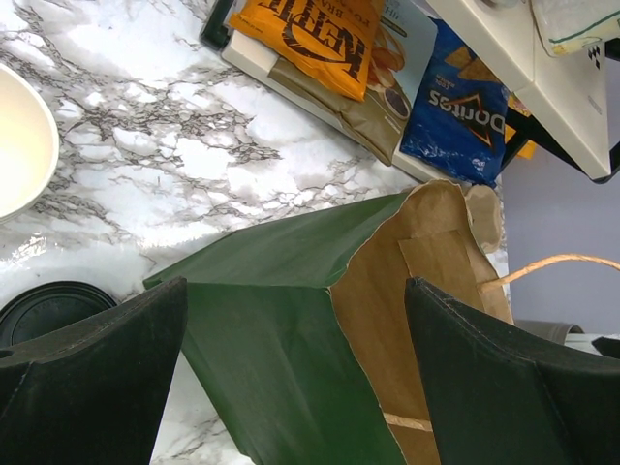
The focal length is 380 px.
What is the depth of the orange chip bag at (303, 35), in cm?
44.8
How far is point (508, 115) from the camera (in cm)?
64.8
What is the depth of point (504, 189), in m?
0.829
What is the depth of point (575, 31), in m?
0.376
